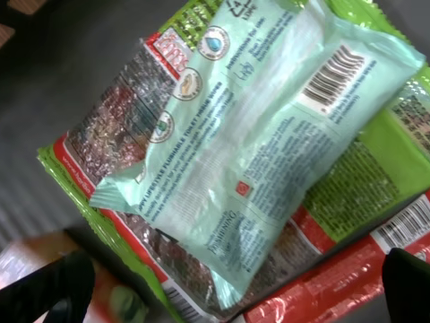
What is the separation between the fingertips and the red packet seen at 360,271 (metres)? Number only.
=> 0.085
How far is the lime-green packet seen at 426,134 laterally from where the fingertips are (metres)?
=> right: 0.078
How far is the pale mint-green plastic packet seen at 257,153 displaced sideways from the gripper fingers (metres)?
=> right: 0.008
